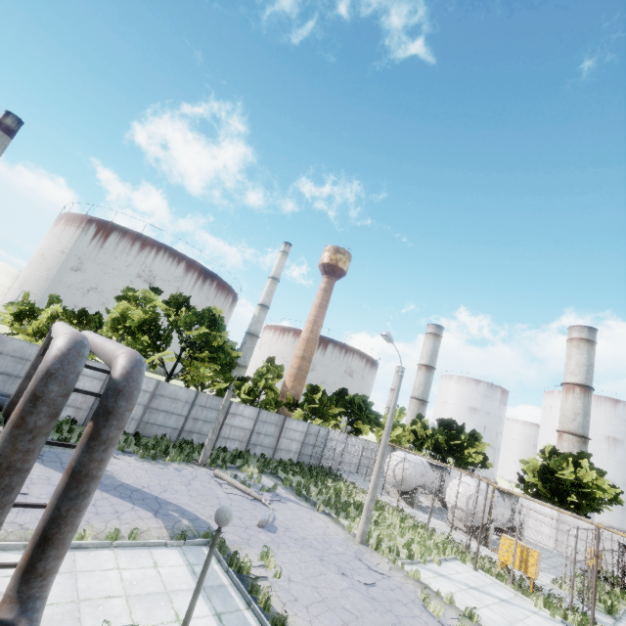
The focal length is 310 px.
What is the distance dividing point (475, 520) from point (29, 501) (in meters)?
25.8

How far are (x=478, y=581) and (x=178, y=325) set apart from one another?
22535 millimetres

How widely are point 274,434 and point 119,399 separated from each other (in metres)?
23.7

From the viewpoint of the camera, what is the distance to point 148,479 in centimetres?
1436

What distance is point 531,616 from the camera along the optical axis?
45.1 feet

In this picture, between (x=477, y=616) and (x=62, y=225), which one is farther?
(x=62, y=225)

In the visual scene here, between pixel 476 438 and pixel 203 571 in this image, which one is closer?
pixel 203 571

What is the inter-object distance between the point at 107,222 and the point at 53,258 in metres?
15.0

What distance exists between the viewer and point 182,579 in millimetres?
8617

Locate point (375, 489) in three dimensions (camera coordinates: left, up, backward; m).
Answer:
(-3.17, -9.02, -15.99)

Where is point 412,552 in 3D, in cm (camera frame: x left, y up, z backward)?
(-527, -1269, -1661)

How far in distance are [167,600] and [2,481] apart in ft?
18.6

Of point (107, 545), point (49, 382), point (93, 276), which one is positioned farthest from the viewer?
point (93, 276)

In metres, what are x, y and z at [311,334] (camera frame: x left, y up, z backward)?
(0.34, -4.85, -72.19)

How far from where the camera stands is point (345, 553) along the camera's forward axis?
13.8 meters

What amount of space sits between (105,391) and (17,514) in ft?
23.8

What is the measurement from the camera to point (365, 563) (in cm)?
1321

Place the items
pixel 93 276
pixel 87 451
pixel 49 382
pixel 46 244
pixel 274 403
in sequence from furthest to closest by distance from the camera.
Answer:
pixel 46 244 > pixel 93 276 > pixel 274 403 > pixel 87 451 > pixel 49 382

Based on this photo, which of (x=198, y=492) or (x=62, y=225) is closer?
(x=198, y=492)

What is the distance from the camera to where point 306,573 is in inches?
435

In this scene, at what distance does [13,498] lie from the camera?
4.75 m

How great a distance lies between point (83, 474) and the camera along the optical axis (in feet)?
17.1

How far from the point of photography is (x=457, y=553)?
18250mm
